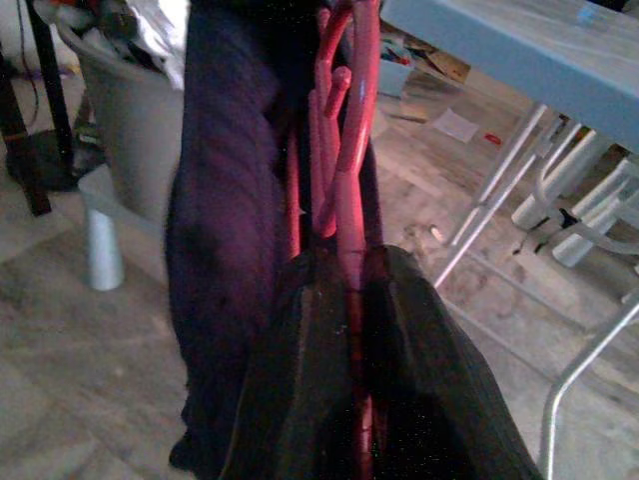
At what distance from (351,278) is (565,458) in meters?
1.038

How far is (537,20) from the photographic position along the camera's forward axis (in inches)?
20.30

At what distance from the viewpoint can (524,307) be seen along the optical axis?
3.797ft

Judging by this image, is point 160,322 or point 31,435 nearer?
point 31,435

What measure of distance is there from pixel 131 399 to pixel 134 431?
0.060m

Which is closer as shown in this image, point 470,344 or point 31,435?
point 470,344

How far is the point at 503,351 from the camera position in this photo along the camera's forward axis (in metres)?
1.020

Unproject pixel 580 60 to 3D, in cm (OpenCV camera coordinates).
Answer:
(25.8, -17.6, 40.7)

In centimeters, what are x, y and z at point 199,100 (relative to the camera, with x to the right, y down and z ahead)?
(-4.4, -4.8, 14.3)

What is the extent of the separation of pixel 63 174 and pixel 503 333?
123.5cm

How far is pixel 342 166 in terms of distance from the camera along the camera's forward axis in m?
0.093

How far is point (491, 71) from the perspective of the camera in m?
0.424

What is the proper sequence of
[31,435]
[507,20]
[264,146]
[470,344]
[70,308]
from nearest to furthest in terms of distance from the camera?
[470,344], [264,146], [507,20], [31,435], [70,308]

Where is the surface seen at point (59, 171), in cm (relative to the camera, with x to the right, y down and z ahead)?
(-69.4, -17.0, 106.1)

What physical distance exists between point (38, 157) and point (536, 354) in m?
1.415

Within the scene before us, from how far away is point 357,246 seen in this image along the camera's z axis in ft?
0.286

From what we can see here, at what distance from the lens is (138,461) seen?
0.693 metres

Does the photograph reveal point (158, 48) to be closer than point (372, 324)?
No

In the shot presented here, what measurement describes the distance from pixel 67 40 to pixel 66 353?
23.04 inches

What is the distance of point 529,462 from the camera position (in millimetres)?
54

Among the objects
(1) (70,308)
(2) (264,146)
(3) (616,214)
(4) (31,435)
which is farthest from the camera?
(3) (616,214)

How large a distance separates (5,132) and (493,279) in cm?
128.1

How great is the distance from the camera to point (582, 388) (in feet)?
3.281
